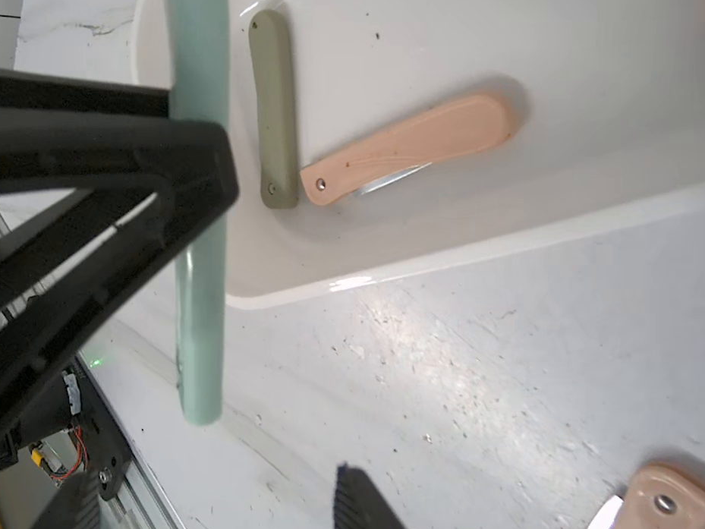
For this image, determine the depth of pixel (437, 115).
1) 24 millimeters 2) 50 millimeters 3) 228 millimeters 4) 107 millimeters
3
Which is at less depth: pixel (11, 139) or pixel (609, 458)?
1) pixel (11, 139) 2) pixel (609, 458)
1
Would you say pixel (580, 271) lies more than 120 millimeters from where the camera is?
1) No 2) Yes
2
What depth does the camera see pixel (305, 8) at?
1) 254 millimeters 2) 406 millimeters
1
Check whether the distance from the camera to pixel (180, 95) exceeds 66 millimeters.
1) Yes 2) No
1
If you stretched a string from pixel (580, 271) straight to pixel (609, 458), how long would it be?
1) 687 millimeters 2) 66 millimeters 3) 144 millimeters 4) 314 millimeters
2
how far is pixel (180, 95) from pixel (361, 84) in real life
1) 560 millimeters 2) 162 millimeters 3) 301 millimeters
2
